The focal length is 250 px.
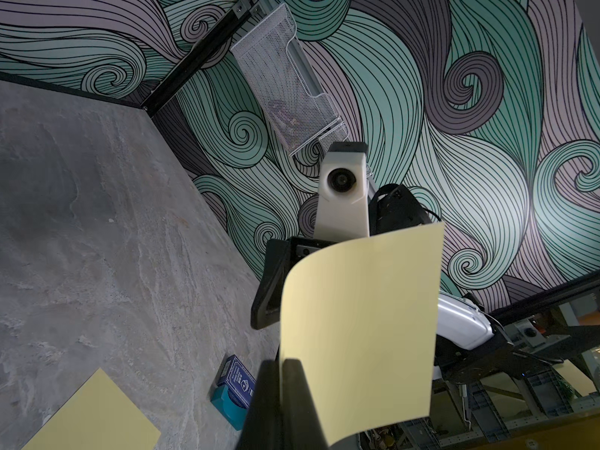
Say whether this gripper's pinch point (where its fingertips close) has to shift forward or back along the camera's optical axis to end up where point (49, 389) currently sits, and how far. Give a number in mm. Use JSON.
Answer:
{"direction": "forward", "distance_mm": 154}

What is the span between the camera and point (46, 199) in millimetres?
336

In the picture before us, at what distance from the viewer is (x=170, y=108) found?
722 millimetres

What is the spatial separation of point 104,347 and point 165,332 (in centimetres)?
9.9

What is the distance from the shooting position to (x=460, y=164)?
69.3cm

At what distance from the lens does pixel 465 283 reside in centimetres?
77.3

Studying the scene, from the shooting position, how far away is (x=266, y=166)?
2.440 feet

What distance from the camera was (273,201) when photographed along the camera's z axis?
769 millimetres

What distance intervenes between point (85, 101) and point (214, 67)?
0.329 m

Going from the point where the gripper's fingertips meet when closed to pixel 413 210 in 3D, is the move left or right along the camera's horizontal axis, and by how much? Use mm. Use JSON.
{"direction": "right", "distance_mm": 128}

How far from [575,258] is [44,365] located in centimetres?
111.0

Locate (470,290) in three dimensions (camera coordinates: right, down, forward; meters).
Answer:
(0.496, 0.181, 0.777)

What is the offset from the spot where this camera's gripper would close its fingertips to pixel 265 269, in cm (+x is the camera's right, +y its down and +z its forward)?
(-2.3, -1.6, 12.5)

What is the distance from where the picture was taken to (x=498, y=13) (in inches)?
23.77

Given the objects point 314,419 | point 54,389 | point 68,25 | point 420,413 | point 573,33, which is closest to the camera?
point 314,419

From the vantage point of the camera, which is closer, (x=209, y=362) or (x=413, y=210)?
(x=413, y=210)

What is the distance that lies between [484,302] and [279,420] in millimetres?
909

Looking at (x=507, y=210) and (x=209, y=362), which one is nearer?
(x=209, y=362)

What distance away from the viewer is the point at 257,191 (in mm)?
765

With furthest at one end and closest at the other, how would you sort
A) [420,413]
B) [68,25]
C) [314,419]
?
1. [68,25]
2. [420,413]
3. [314,419]

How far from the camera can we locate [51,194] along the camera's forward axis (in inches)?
13.62

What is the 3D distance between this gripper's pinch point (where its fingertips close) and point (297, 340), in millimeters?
12

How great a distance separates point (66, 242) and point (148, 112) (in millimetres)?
508

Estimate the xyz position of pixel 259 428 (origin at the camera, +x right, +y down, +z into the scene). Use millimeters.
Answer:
(-10, 48, 61)

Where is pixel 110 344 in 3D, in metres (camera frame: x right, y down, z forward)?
(-0.259, 0.153, 0.322)

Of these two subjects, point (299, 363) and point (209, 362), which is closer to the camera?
point (299, 363)

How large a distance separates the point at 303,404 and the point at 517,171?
83.8 centimetres
